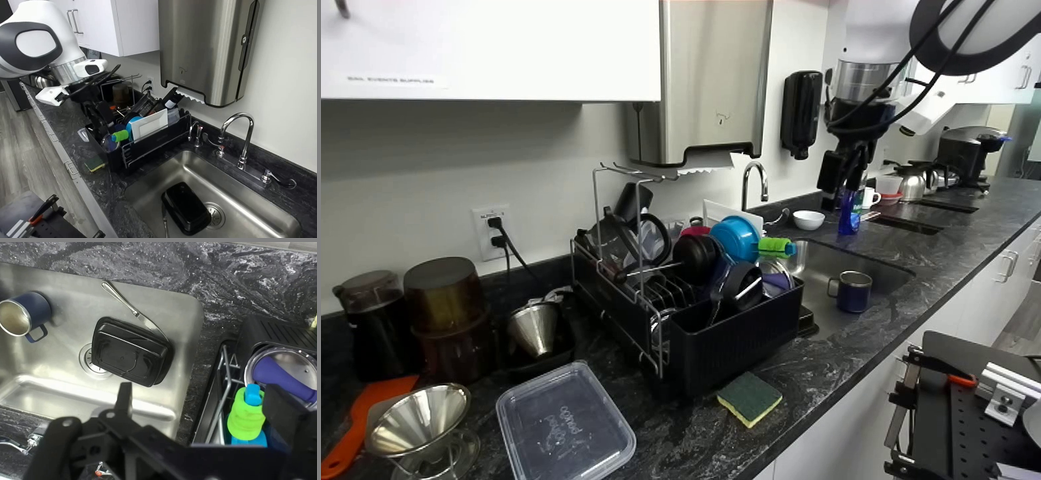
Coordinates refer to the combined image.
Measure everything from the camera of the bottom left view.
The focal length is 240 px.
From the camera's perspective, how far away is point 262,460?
0.09 metres

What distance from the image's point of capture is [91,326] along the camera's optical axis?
658 mm

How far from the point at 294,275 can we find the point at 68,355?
23.44 inches

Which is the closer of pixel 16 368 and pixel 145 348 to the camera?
pixel 145 348

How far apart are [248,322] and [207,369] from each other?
156 millimetres

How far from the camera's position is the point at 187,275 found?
416 mm

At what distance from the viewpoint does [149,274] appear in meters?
0.43

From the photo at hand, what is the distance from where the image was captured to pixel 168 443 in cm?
8.8

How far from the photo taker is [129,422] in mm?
108

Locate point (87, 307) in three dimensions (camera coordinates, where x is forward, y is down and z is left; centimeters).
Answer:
(63.1, -14.0, 18.6)

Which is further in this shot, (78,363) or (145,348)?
(78,363)

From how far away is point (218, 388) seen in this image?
0.35m

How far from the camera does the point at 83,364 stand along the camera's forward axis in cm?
72.1

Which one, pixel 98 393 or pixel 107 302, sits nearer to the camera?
pixel 107 302

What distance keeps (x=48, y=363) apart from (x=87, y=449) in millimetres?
704

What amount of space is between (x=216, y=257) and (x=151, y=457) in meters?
0.38

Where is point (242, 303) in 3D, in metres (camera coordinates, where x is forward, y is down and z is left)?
(0.414, -0.097, -0.142)

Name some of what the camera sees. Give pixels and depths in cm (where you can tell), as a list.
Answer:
- knife (138,313): 61.4 cm
- black container (128,357): 64.5 cm
- steel sink (69,384): 77.2 cm
- round clear lid (306,366)
